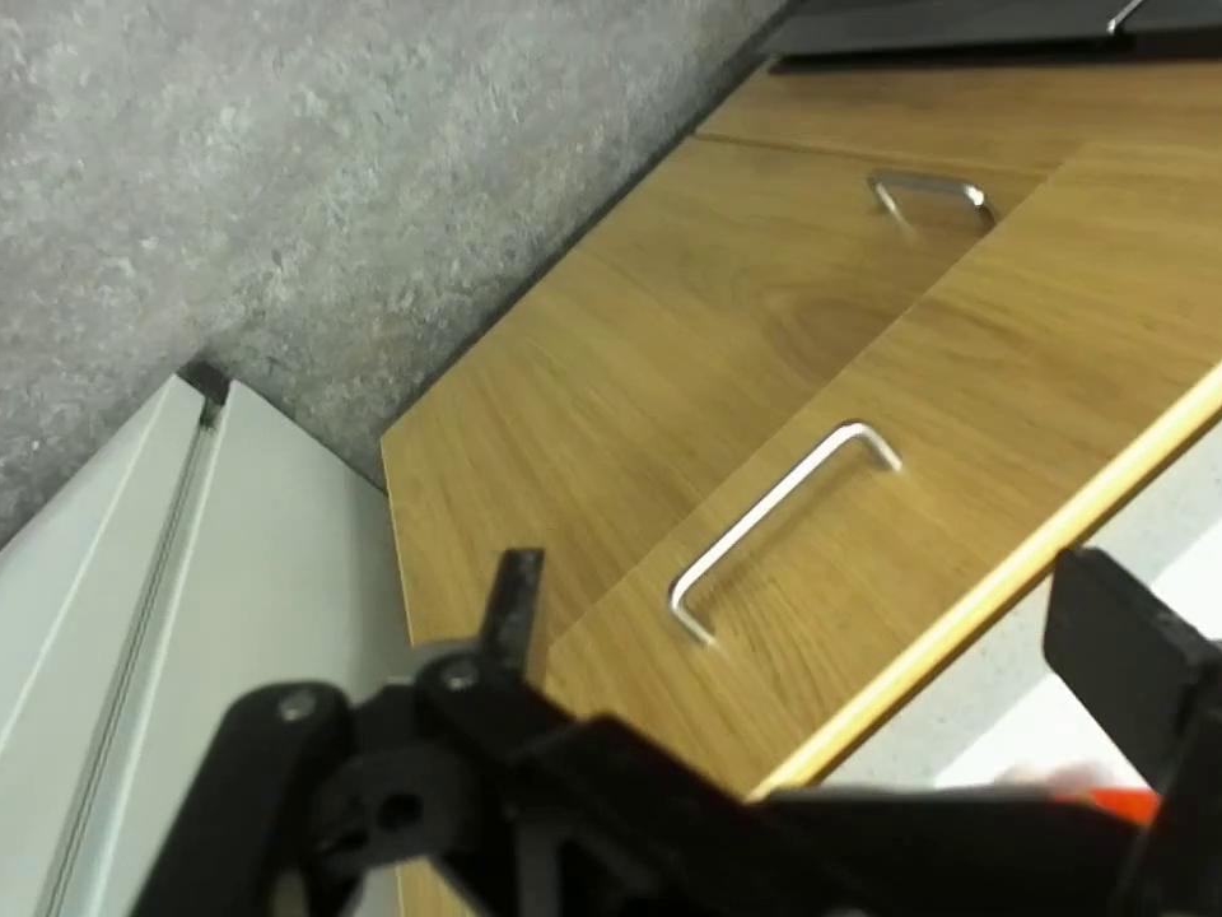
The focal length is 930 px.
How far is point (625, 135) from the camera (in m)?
1.054
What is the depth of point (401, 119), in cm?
99.9
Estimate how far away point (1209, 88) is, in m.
0.437
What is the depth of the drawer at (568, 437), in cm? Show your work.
Physical size ≈ 44.6 cm
Edges: (404, 593), (863, 160)
Size in pixels = sqrt((863 - 404)^2 + (593 - 160)^2) = 631 px
Depth = focal length * physical size / size in pixels = 930 * 44.6 / 631 = 65.7 cm
